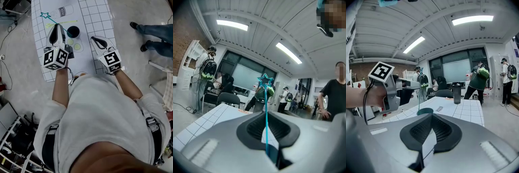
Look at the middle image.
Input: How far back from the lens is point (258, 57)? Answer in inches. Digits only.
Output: 108.7
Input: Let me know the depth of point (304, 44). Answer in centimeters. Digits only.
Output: 103.6
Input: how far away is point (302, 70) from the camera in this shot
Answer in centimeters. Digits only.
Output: 239.4
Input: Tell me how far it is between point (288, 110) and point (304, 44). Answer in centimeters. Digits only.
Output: 372.7
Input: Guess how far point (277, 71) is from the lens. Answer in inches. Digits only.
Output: 130.6
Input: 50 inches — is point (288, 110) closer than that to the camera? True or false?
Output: false
